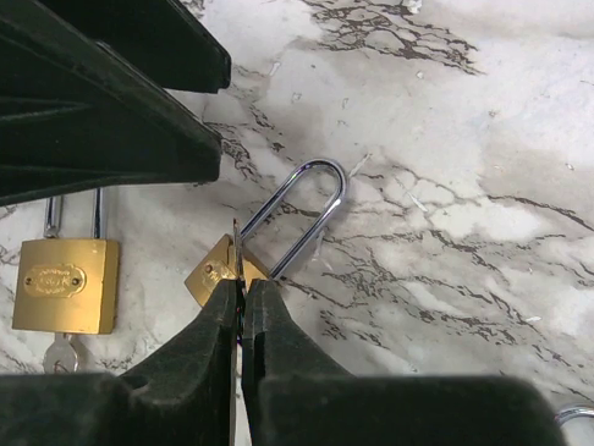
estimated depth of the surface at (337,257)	0.178 meters
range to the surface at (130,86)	0.108 meters
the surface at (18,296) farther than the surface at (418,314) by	0.035 meters
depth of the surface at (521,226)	0.162 meters
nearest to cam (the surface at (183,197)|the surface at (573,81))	the surface at (573,81)
